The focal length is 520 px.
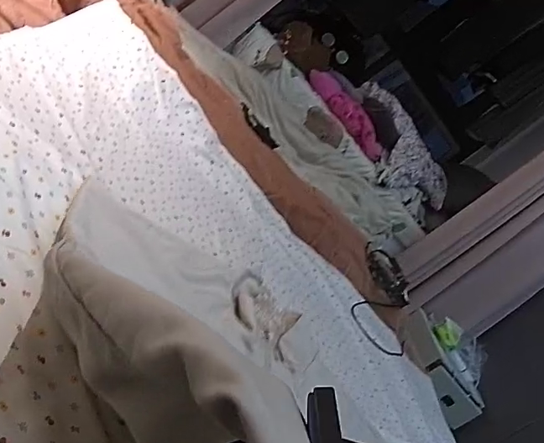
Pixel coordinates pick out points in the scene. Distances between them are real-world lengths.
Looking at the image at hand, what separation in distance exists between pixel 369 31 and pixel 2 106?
2.046m

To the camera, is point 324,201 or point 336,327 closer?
point 336,327

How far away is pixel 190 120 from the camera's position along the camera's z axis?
99.6 cm

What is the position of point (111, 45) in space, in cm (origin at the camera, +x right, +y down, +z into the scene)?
(-29.5, -32.7, 88.2)

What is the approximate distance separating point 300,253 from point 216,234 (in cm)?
31.6

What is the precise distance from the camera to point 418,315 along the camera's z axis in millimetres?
2054

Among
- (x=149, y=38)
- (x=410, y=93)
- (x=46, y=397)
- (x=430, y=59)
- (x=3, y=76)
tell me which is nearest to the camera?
(x=46, y=397)

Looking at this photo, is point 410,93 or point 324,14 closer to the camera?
point 324,14

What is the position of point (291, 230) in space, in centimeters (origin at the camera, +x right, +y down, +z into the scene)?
(4.4, 2.0, 114.4)

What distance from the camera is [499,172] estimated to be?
2.613 metres

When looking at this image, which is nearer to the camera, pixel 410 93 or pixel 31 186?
pixel 31 186

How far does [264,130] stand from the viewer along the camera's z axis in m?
1.194

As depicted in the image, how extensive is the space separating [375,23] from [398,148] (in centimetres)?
62.6

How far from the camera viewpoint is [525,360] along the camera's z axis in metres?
2.030

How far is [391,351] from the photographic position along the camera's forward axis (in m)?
1.153

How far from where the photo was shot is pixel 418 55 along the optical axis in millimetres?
2601

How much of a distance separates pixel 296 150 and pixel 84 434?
1298 millimetres

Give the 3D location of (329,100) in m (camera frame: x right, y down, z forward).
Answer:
(0.233, -0.499, 2.076)

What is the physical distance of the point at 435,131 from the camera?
2839 millimetres

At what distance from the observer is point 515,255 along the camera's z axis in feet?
6.891

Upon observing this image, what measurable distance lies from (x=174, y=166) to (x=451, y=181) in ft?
6.457

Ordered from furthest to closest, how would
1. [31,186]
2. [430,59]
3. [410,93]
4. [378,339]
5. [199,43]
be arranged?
[410,93] → [430,59] → [199,43] → [378,339] → [31,186]

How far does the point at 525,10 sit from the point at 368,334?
187.6cm
